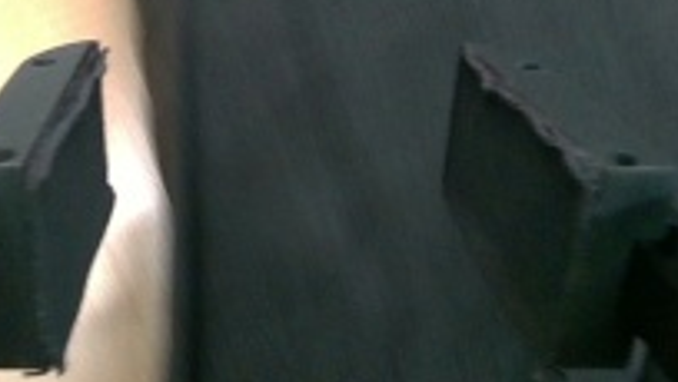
Quick sanity check: the surface at x=181, y=307 more than 7.7 centimetres out from the camera? Answer: yes
Check which of the surface at x=297, y=8 and the surface at x=350, y=254 is farther from the camera. Answer: The surface at x=297, y=8 sits farther back.
Depth estimate for the surface at x=58, y=290, please. Answer: It's 8.0 centimetres away.
How far does the camera sit from the surface at x=626, y=303? Answer: It's 8.3 centimetres away.
Depth of the surface at x=676, y=340 from the viewer? Answer: Looks like 7.5 centimetres.
how far between the surface at x=58, y=290 and the surface at x=41, y=310 Answer: I get 0.5 centimetres.
Depth estimate for the surface at x=41, y=310, please. Answer: Maybe 7.6 centimetres.
Kindly provide the distance between the surface at x=350, y=254 and the surface at x=676, y=340. Answer: Just about 6.5 centimetres.
